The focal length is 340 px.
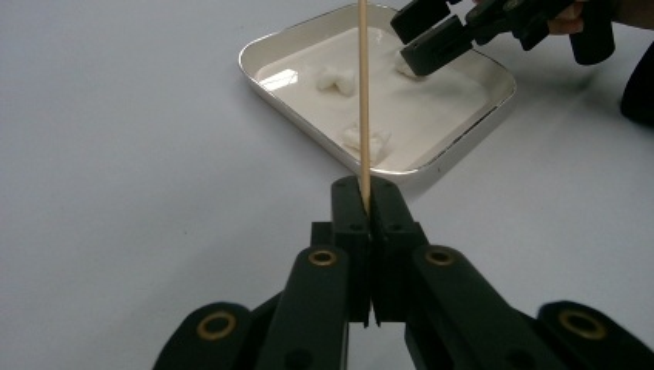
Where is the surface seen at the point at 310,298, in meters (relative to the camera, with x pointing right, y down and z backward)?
(-0.003, 0.020, -0.060)

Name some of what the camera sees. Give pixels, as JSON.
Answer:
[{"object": "skewer", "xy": [363, 93]}]

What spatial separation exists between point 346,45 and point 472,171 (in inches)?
5.72

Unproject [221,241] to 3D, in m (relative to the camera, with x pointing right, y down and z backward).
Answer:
(-0.051, 0.027, -0.160)

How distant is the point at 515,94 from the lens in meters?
0.250

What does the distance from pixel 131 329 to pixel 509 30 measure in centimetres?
24.2

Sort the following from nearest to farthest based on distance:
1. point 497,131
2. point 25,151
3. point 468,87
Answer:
point 25,151, point 497,131, point 468,87

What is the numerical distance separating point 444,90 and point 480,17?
0.058 meters

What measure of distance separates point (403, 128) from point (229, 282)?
0.139m

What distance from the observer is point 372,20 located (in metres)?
0.287

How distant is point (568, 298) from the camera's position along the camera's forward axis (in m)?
0.154

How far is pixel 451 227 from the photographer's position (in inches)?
6.86

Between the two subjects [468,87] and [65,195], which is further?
[468,87]

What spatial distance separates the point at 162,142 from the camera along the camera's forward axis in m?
0.195

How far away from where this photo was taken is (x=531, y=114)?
0.237 m

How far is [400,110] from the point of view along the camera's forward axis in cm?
22.5

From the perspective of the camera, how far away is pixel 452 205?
18.3 centimetres

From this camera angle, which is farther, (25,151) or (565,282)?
(25,151)
